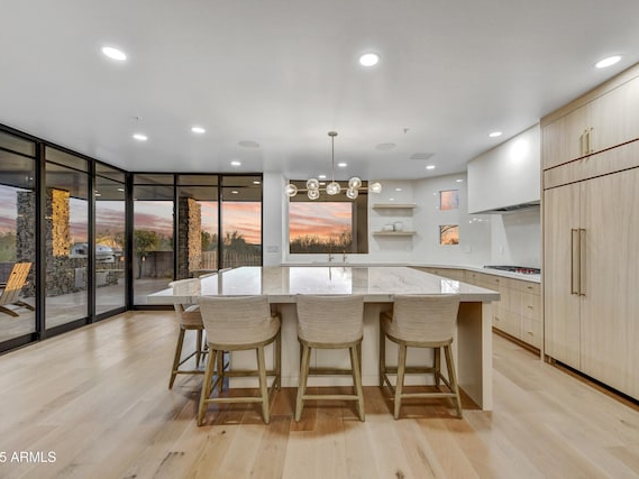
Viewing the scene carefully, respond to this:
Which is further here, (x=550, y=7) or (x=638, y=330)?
(x=638, y=330)

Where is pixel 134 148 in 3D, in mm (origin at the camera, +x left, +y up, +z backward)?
(2595, 1281, -4496)

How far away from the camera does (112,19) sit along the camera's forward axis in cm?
188

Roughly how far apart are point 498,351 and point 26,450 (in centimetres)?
417

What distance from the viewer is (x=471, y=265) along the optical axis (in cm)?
549

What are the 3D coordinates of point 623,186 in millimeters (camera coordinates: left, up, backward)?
(-2409, 417, -2322)

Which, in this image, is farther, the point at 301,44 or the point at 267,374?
the point at 267,374

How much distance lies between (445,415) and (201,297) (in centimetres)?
192

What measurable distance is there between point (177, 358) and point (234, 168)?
3.73 meters

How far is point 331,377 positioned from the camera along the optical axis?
104 inches

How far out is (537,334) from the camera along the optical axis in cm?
329

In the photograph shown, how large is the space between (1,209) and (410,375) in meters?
4.82

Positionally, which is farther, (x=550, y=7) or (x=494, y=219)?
(x=494, y=219)

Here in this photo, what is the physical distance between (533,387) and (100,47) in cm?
424

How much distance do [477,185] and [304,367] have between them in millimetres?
3908

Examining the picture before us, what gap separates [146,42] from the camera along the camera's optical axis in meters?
2.08

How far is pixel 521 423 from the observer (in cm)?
209

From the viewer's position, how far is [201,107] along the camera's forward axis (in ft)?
10.1

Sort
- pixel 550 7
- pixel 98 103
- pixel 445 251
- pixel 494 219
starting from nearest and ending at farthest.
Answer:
pixel 550 7
pixel 98 103
pixel 494 219
pixel 445 251

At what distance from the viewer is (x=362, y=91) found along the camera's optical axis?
8.77ft

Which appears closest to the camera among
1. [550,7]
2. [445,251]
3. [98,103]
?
[550,7]

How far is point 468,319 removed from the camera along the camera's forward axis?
2502 millimetres

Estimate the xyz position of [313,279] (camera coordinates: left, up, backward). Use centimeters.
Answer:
(5, -38, -293)
